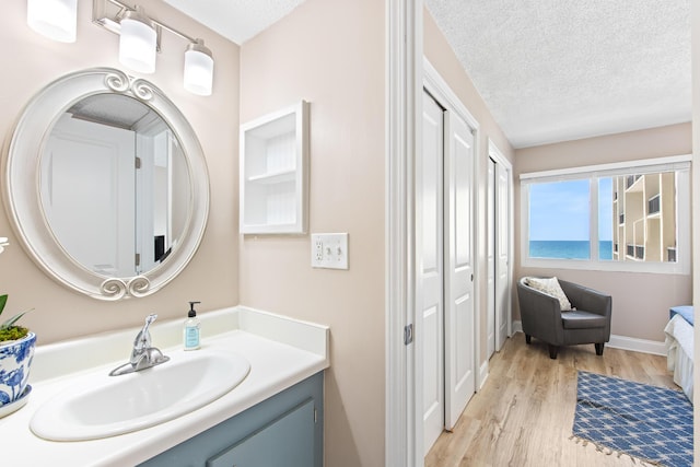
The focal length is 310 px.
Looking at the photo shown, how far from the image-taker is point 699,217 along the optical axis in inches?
19.4

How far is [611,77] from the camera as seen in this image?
2314 mm

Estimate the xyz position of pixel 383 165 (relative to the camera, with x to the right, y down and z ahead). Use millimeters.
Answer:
(114, -231, 1059)

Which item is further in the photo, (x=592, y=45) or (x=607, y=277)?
(x=607, y=277)

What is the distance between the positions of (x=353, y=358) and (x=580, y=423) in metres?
1.91

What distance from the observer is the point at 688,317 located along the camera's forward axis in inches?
92.4

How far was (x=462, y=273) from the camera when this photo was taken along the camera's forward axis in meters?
2.17

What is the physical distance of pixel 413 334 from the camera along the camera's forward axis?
42.1 inches

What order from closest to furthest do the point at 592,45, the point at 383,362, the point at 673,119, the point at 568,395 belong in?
the point at 383,362, the point at 592,45, the point at 568,395, the point at 673,119

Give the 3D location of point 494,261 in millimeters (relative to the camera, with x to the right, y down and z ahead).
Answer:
(1511, 296, 3234)

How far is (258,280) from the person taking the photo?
1475 mm

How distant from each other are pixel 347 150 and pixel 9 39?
42.9 inches

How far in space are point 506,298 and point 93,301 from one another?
3.89 m

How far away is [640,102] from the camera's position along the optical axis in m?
2.75

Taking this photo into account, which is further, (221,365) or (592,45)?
(592,45)

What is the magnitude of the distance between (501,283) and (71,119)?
12.1ft

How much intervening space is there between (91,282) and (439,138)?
6.05 ft

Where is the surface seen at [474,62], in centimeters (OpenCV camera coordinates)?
(84, -115, 210)

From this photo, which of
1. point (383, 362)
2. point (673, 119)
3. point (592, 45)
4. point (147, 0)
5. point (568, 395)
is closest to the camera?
point (383, 362)

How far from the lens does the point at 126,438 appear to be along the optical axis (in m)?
0.71

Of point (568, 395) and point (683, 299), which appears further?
point (683, 299)

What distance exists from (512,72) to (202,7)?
202cm

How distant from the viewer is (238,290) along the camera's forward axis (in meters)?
1.58
